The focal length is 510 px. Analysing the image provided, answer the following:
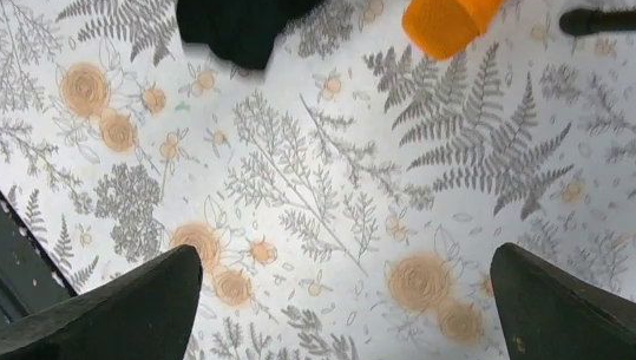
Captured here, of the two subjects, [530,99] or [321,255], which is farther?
[321,255]

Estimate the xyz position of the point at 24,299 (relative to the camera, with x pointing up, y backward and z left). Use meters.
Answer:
(-0.100, -0.435, 0.244)

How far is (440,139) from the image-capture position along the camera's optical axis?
349mm

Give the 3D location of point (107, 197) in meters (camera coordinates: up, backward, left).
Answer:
(-0.014, -0.408, 0.163)

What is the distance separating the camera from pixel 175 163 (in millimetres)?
392

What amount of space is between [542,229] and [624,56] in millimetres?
125

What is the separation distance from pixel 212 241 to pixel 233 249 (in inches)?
0.67

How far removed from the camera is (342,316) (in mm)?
380

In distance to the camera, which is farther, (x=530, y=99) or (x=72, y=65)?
(x=72, y=65)

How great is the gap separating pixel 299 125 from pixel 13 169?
238 millimetres

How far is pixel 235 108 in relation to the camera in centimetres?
37.6

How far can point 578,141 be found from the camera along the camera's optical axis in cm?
33.0

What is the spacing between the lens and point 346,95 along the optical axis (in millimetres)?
359

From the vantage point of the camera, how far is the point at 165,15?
1.243 feet

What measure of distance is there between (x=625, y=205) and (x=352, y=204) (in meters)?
0.186

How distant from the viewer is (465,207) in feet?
1.151

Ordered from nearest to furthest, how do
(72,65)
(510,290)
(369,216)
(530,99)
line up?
(510,290)
(530,99)
(369,216)
(72,65)

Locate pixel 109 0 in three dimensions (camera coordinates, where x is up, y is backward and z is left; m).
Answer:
(0.132, -0.387, 0.153)

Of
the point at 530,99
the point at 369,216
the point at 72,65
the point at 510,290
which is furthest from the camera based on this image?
the point at 72,65

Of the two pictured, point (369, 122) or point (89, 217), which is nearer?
point (369, 122)

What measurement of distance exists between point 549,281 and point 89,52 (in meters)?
0.383

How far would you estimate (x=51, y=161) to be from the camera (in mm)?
414

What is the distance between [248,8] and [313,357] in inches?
10.71
